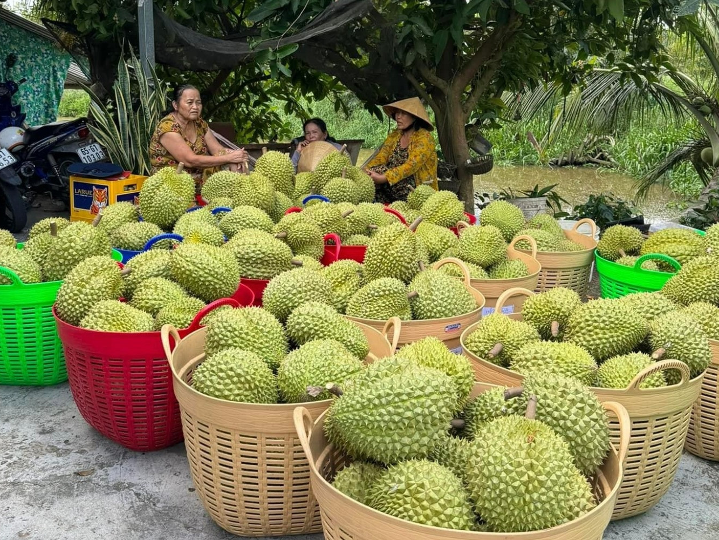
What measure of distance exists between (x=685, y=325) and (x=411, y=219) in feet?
6.23

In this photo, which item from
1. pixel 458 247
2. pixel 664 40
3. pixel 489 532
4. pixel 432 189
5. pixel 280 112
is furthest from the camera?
pixel 280 112

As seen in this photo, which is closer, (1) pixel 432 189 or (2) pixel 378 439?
(2) pixel 378 439

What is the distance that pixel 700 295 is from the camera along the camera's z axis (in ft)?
9.21

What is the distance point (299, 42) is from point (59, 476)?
3337 mm

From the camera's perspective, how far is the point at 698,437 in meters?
2.61

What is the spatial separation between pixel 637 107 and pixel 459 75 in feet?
9.14

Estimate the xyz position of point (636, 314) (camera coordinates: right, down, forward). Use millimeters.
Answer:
(980, 158, 2362)

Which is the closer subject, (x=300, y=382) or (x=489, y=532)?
(x=489, y=532)

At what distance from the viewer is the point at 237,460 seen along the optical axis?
1852 mm

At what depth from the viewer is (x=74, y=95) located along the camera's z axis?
2922 cm

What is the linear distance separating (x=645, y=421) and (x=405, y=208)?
7.83 ft

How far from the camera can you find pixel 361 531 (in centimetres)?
140

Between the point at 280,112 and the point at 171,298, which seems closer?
the point at 171,298

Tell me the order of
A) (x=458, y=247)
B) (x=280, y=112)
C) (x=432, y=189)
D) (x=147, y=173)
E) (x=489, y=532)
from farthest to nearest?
(x=280, y=112) > (x=147, y=173) > (x=432, y=189) > (x=458, y=247) > (x=489, y=532)

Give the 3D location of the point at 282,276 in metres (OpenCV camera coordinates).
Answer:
(-0.29, 0.03, 2.51)

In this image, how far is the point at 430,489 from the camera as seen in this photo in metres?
1.44

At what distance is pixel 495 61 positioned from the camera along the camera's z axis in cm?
530

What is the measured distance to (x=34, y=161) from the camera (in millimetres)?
6620

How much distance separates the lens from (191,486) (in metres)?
2.32

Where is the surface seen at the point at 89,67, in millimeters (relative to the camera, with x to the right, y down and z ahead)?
(-2642, -1979, 6433)

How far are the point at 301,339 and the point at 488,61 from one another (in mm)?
3876

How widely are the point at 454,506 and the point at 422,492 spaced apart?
78 mm
